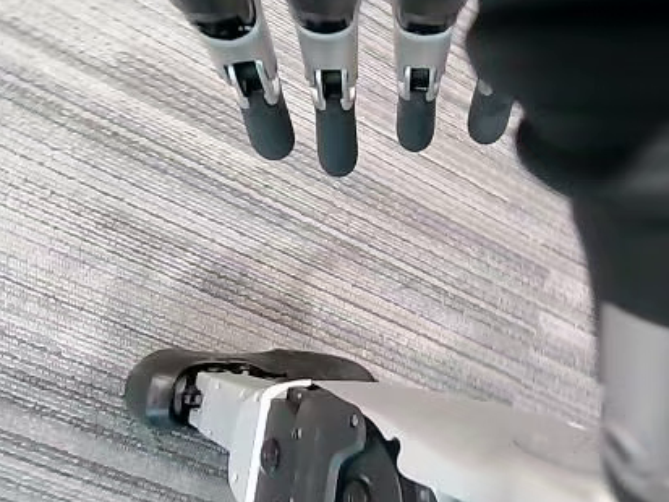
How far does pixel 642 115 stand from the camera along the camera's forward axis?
0.04 m

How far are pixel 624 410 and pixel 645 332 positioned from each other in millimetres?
16

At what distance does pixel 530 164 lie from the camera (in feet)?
0.18

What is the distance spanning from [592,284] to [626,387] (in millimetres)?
16

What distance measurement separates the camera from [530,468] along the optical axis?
10.4 cm

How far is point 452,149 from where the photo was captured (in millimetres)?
487

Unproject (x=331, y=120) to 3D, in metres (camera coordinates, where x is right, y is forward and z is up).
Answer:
(-0.001, 0.158, 0.043)

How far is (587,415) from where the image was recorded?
46.7 centimetres

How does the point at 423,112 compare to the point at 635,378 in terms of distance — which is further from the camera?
the point at 423,112

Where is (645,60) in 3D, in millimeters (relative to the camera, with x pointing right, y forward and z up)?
(28, 41, 17)

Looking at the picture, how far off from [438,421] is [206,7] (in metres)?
0.11

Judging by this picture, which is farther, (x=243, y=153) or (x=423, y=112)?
(x=243, y=153)

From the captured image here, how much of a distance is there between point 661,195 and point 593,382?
0.51 m

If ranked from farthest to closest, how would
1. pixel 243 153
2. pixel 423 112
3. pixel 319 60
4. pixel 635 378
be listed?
pixel 243 153, pixel 423 112, pixel 319 60, pixel 635 378

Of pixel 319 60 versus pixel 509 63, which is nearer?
pixel 509 63

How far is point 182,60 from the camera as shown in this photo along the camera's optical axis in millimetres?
448

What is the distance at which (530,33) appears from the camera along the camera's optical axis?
48mm

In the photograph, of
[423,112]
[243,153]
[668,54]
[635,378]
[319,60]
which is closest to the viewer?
[668,54]

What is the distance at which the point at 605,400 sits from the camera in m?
0.07

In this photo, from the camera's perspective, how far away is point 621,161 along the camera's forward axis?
4.5cm

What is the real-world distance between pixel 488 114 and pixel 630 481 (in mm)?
114

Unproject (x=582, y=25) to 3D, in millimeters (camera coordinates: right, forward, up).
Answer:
(24, 44, 22)
